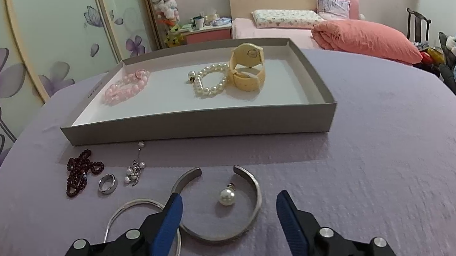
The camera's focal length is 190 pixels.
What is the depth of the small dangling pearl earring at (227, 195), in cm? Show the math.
Real span ≈ 1.4 cm
Opposite edges: (227, 185), (227, 205)
Span in the image = 205 - 185 = 20 px
Distance from the camera = focal length * real span / span in the image = 190 * 1.4 / 20 = 13.3 cm
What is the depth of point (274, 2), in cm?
155.6
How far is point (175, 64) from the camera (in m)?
0.318
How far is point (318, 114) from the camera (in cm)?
15.7
